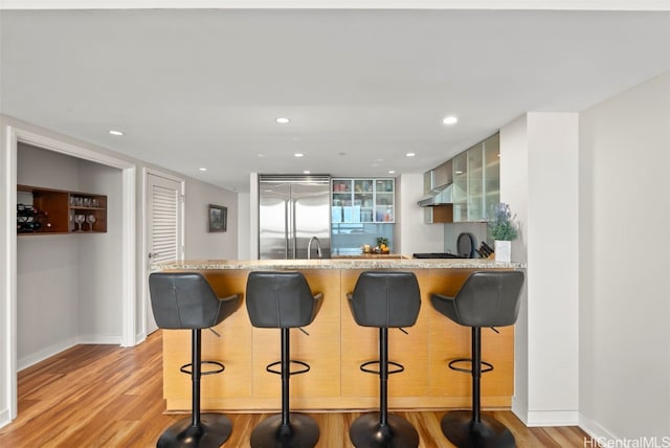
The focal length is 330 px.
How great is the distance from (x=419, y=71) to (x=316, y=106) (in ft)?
2.42

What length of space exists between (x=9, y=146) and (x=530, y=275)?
3.79 meters

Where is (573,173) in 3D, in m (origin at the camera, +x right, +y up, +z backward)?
(1.63, 0.35, -2.27)

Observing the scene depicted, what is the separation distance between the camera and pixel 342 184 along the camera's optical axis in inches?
213

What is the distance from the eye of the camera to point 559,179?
227 centimetres

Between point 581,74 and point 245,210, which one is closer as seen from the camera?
point 581,74

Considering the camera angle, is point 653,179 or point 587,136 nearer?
point 653,179

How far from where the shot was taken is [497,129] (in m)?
2.66

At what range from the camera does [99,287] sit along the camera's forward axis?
379 centimetres

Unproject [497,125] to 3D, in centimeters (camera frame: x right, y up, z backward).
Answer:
(126, 77, -256)

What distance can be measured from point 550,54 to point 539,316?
65.3 inches

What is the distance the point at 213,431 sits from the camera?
7.16ft

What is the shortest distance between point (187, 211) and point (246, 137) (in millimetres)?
2850

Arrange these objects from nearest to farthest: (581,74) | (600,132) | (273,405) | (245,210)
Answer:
(581,74)
(600,132)
(273,405)
(245,210)

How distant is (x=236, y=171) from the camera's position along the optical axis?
473cm

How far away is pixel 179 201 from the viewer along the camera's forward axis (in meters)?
4.93

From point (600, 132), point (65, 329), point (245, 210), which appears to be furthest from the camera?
point (245, 210)

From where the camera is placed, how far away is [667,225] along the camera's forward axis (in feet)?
5.54

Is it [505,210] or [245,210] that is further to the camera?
[245,210]

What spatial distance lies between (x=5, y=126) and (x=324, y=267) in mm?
2476

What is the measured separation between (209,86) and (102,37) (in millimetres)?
550

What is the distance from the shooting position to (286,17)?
1243 millimetres

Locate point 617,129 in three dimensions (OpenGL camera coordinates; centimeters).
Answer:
(168, 56, -197)
